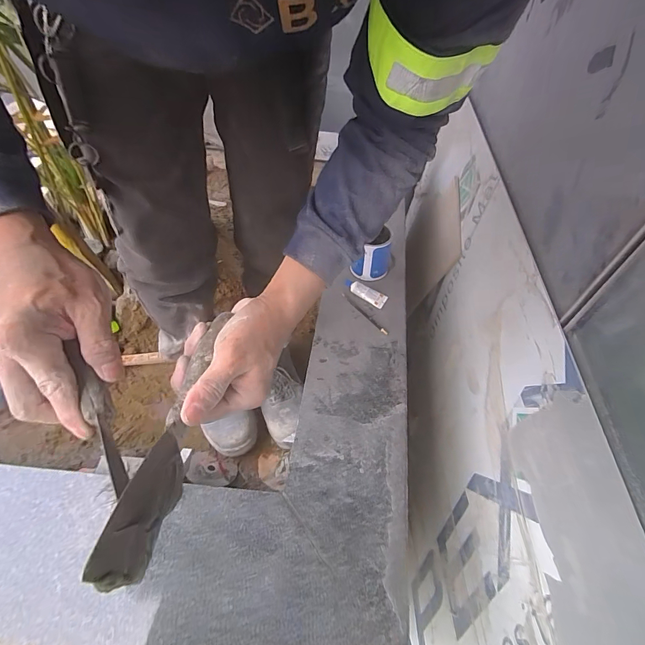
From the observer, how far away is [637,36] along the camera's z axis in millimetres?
438

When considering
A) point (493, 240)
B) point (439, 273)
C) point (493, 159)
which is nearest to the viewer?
point (493, 240)

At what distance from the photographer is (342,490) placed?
24.35 inches

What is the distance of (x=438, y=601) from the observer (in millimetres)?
838

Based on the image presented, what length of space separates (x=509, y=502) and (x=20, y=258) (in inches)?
29.44

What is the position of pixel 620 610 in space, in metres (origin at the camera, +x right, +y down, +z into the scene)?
(0.339, 0.324, 0.384)

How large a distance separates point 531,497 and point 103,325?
63.9 centimetres

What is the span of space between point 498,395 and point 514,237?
13.36 inches

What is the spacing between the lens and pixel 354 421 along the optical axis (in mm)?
696

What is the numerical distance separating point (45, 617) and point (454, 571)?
731 millimetres

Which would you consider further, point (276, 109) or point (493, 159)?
point (493, 159)

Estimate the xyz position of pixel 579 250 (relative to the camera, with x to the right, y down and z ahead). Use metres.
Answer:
(0.411, -0.114, 0.519)

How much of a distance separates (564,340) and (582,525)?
25.7cm

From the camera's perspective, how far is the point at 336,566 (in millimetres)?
563

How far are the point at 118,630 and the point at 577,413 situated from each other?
0.705 metres

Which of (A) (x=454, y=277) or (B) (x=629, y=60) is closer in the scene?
(B) (x=629, y=60)

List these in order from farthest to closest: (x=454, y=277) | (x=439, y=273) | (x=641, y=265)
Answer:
(x=439, y=273) → (x=454, y=277) → (x=641, y=265)

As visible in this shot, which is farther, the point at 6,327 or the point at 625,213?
the point at 625,213

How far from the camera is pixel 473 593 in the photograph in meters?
0.693

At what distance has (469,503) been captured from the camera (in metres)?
0.757

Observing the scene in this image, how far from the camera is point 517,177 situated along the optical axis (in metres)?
0.754

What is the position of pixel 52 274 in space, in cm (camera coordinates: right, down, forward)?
(-19.5, -3.6, 27.4)

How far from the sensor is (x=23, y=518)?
608 mm
